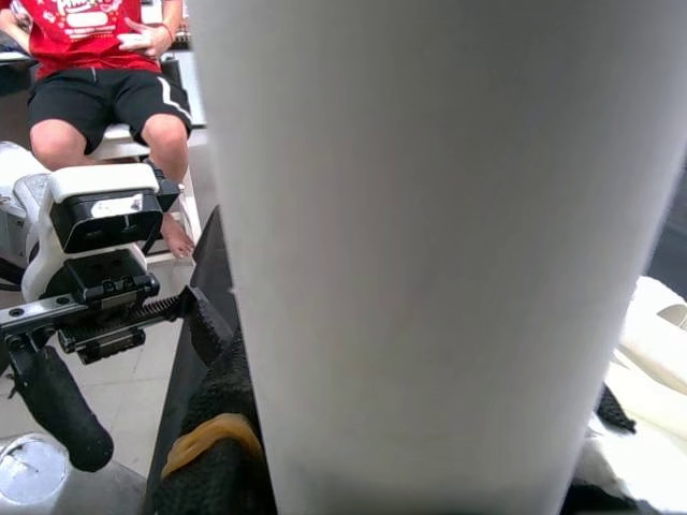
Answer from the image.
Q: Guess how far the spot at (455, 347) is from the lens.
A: Looks like 1.9 inches.
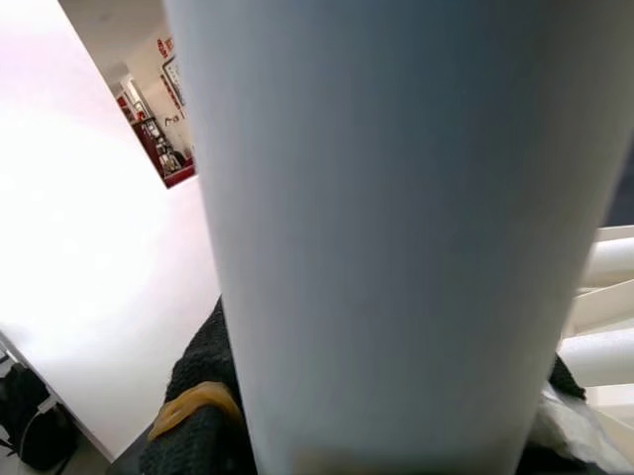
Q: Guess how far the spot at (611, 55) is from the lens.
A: Looks like 1.6 inches.
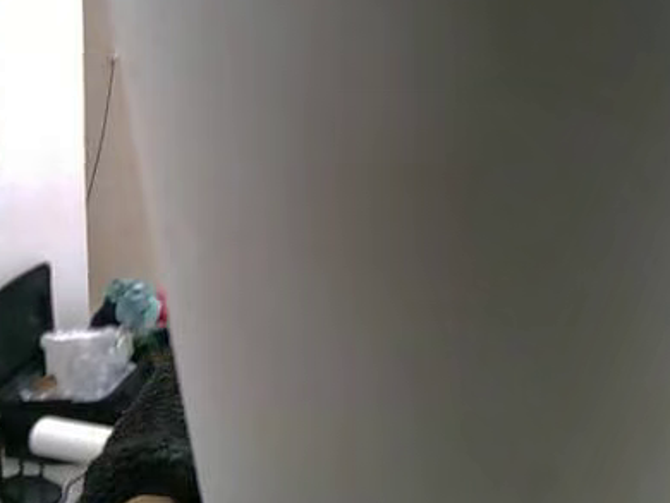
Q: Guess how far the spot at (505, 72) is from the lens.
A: Looks like 1.8 inches.
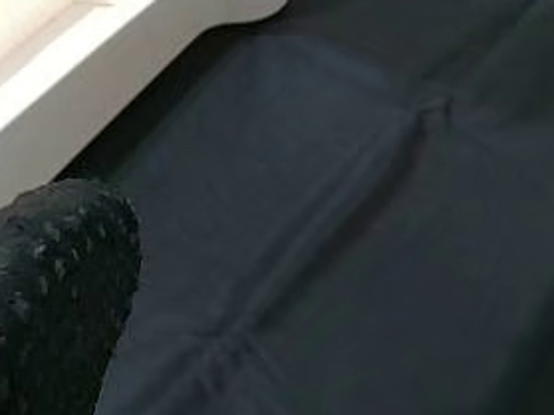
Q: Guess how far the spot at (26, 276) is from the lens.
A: Looks like 2.9 inches.
